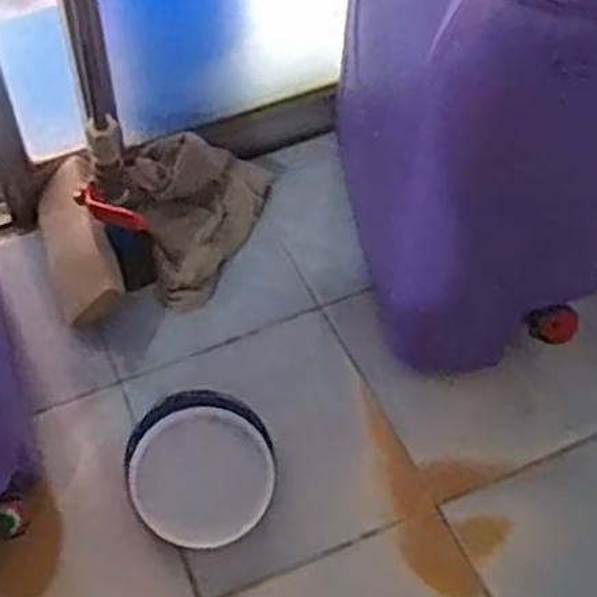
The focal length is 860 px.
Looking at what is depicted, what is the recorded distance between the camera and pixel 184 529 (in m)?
0.70

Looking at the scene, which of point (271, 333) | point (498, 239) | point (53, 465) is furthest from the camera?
point (271, 333)

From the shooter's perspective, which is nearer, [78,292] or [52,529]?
[52,529]

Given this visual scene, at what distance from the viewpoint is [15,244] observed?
2.876 feet

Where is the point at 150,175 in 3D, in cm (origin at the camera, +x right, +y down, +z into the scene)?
(-15.1, -12.6, 85.6)

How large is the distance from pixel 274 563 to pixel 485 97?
385mm

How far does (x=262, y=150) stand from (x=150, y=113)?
0.16 meters

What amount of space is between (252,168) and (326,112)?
0.348ft

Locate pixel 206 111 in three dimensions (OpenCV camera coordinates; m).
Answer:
(-0.092, -0.189, 0.843)

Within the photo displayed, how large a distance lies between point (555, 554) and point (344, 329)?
24.8 cm

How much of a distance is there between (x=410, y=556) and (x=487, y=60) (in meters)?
0.39

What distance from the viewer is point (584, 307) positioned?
0.83 m

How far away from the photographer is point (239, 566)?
69.7cm

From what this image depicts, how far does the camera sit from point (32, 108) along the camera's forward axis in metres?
0.80

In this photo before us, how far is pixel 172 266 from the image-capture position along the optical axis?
0.83 metres

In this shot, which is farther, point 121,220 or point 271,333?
point 271,333

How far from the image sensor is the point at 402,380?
80.1 centimetres

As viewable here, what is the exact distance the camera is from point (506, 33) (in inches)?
20.32

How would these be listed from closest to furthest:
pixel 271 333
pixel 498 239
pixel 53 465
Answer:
pixel 498 239, pixel 53 465, pixel 271 333

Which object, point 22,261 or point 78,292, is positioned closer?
point 78,292

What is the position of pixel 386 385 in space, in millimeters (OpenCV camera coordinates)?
(74, 72, 800)

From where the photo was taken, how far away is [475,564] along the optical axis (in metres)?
0.72

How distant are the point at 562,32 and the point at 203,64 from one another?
0.39 m
